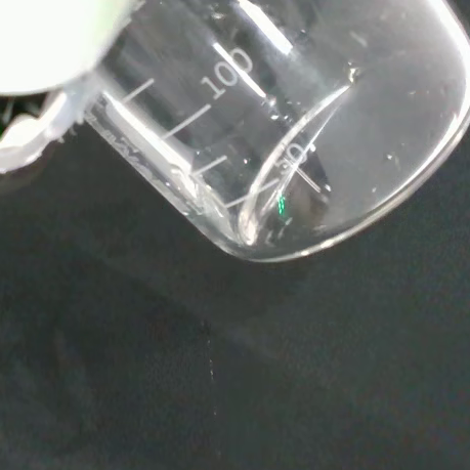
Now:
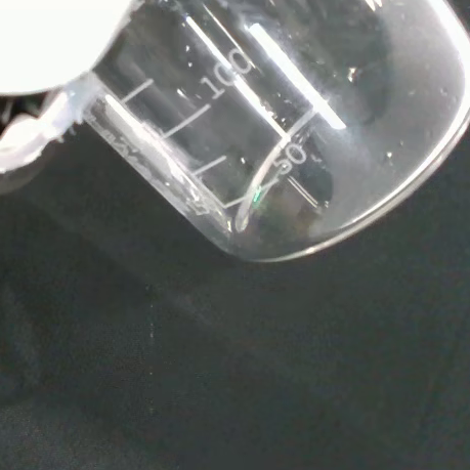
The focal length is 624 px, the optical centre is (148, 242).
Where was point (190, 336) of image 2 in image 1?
[254, 370]
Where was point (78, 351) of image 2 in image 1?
[135, 393]
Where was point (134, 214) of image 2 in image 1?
[181, 247]
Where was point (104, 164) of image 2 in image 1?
[146, 199]
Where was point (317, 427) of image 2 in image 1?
[407, 464]
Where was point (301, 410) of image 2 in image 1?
[386, 445]
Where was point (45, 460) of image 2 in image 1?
out of view
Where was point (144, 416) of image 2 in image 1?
[212, 459]
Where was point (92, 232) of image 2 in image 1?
[140, 269]
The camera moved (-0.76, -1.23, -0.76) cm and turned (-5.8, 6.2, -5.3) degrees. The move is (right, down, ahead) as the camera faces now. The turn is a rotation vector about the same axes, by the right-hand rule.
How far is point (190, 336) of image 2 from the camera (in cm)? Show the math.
Same point in image 1: (254, 370)
Lens distortion: small
Without the rotation = (254, 370) rotated by (5.8, -6.2, 5.3) degrees = (175, 310)
Parallax in y = 310 - 336 = -26 px
Pixels from centre = 310 - 242 = 68 px
Depth = (focal length · move down - pixels from centre · move ahead) / parallax = (624 · (-1.23) - 68 · (-0.76)) / (-26) = (-767.52 - (-51.68)) / (-26) = -715.84 / (-26) = 27.5 cm
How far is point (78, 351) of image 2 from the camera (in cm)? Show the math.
Same point in image 1: (135, 393)
Lens distortion: small
Without the rotation = (135, 393) rotated by (5.8, -6.2, 5.3) degrees = (57, 324)
Parallax in y = 324 - 351 = -27 px
Pixels from centre = 324 - 242 = 82 px
Depth = (focal length · move down - pixels from centre · move ahead) / parallax = (624 · (-1.23) - 82 · (-0.76)) / (-27) = (-767.52 - (-62.32)) / (-27) = -705.2 / (-27) = 26.1 cm
